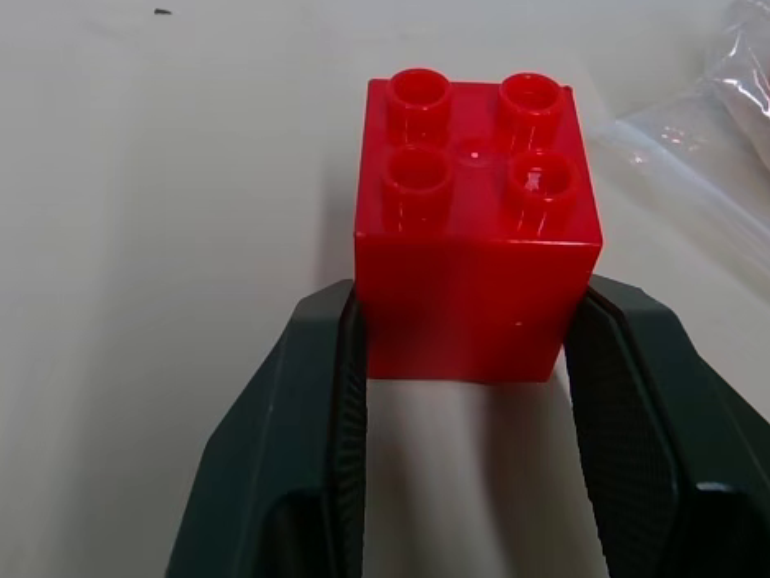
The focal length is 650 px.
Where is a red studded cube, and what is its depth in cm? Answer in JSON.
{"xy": [476, 222], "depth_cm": 7.9}
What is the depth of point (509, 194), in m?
0.079
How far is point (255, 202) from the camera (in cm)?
13.2
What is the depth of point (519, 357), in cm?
9.4
